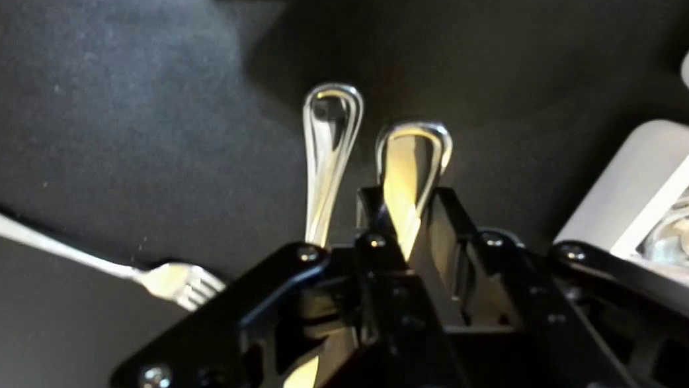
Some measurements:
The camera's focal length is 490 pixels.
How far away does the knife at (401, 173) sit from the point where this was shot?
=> 17.9 centimeters
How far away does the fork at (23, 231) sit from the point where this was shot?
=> 20.5 centimeters
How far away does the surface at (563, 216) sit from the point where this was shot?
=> 22.8 centimeters
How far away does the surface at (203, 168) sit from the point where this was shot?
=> 19.7 centimeters
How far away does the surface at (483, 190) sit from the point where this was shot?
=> 21.6 centimeters
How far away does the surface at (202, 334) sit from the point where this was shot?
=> 9.2 centimeters
